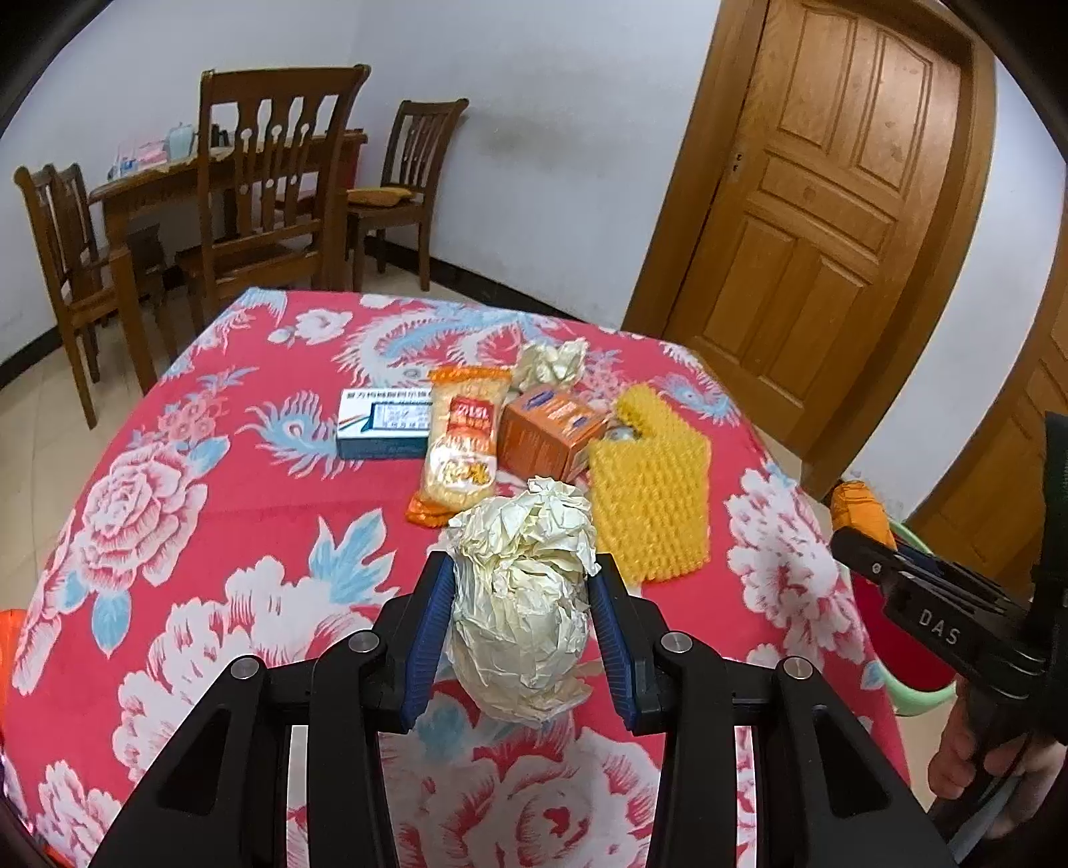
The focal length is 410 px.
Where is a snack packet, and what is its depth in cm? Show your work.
Position in the image: (465, 396)
Endpoints: (428, 441), (495, 452)
Size in the image = sqrt((495 - 428)^2 + (452 - 441)^2) = 68 px
True size: about 3.7 cm
Distance from the camera = focal length * true size / size in the image = 410 * 3.7 / 68 = 22.3 cm
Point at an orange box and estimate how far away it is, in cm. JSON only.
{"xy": [547, 429], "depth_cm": 22.7}
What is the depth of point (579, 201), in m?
1.29
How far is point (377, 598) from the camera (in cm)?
18.0
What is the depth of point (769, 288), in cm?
124.2
